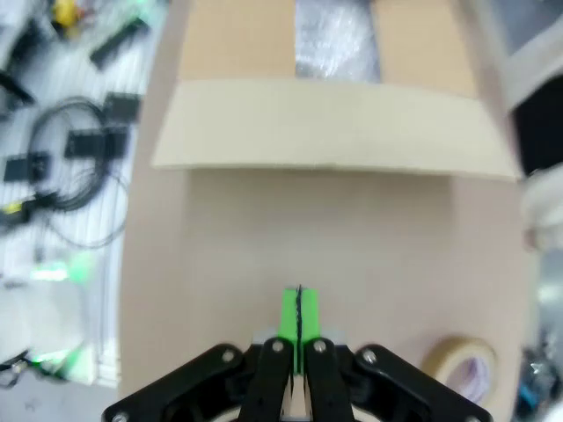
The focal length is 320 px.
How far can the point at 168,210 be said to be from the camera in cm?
38.7

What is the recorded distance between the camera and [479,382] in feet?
1.092

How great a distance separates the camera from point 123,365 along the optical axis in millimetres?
347

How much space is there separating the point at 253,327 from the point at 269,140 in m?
0.227

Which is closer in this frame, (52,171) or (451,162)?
(451,162)

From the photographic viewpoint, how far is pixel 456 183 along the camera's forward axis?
41.6cm

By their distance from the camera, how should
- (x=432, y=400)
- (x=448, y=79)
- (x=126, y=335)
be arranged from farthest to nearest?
(x=126, y=335)
(x=448, y=79)
(x=432, y=400)

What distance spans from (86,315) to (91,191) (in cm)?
22.7

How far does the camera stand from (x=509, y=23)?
127.3 cm

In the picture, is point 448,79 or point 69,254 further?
point 69,254

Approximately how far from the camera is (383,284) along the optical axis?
387 millimetres

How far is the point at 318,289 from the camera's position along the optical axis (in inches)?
15.05

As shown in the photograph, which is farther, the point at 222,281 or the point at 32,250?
the point at 32,250

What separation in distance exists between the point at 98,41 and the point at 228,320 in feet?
2.236

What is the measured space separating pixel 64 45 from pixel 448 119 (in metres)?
0.833

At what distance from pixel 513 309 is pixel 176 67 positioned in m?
0.628

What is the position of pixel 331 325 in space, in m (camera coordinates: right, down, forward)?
(0.059, 0.131, 0.375)

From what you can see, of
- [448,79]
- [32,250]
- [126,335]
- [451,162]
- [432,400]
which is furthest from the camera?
[32,250]

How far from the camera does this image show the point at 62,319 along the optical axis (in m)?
0.410

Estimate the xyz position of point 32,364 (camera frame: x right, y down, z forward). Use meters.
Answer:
(-0.441, 0.256, 0.394)

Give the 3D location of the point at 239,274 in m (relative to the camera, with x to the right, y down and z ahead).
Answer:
(-0.052, 0.067, 0.379)

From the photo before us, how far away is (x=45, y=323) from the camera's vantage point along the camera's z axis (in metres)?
0.364

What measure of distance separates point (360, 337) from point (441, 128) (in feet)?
0.856
